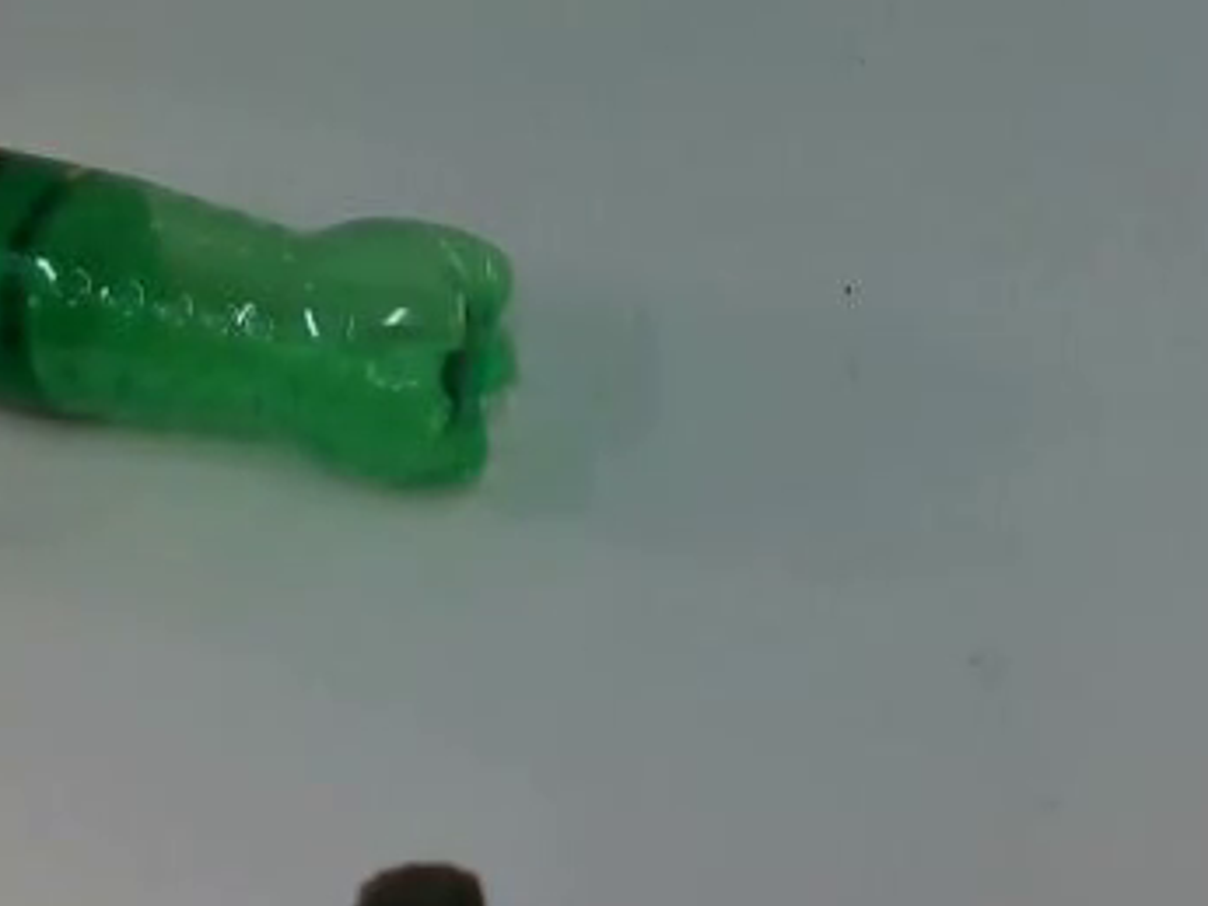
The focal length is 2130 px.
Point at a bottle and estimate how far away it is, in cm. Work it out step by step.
Position in the image: (19, 278)
Endpoints: (0, 401), (48, 161)
Size in pixels = √((48 − 0)² + (401 − 161)²) = 245 px
Actual size ≈ 5.6 cm
Distance from the camera = focal length × actual size ÷ size in pixels = 2130 × 5.6 ÷ 245 = 48.7 cm
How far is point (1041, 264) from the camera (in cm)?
53.1
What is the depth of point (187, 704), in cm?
45.6
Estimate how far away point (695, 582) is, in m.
0.472
